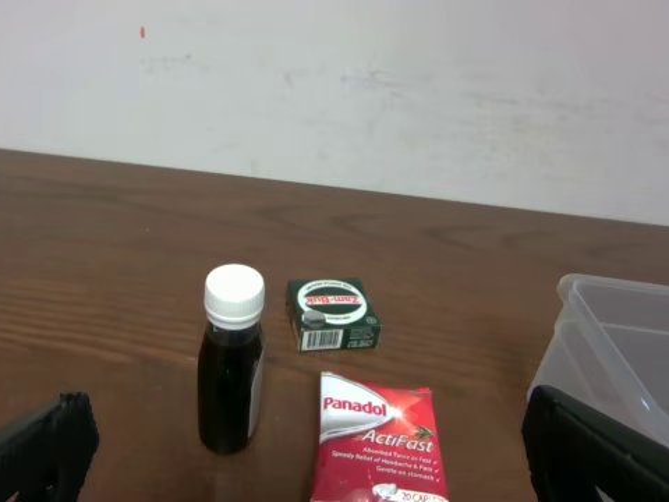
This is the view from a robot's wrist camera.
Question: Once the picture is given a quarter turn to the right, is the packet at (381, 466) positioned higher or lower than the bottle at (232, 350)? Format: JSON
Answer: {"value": "lower"}

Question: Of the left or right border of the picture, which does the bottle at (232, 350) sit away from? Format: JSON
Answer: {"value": "right"}

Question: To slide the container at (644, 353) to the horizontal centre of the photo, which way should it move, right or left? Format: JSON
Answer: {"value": "left"}

